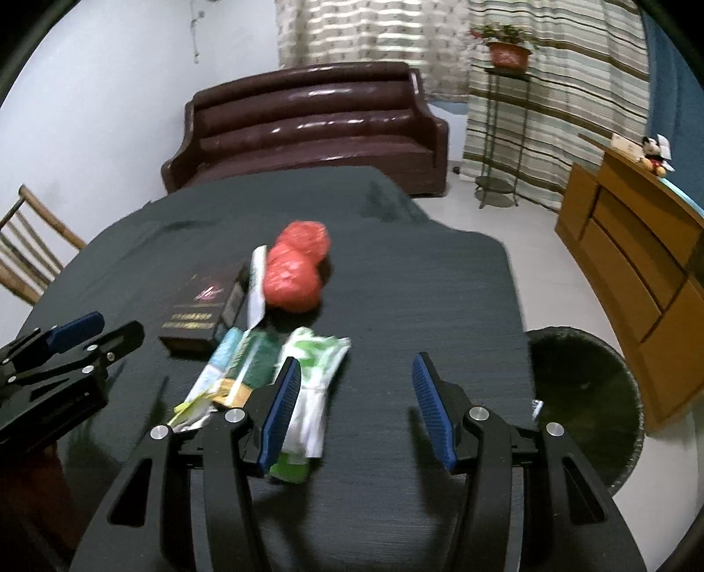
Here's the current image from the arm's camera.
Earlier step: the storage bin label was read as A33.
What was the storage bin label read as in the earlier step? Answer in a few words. It was A33.
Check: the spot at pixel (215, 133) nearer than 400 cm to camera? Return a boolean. true
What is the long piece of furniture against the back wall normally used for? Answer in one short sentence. It is normally used for sitting on.
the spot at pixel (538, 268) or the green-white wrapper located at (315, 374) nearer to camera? green-white wrapper located at (315, 374)
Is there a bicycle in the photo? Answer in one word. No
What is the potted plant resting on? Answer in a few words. A tall, thin stand.
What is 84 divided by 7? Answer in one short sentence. 84 divided by 7 is 12.
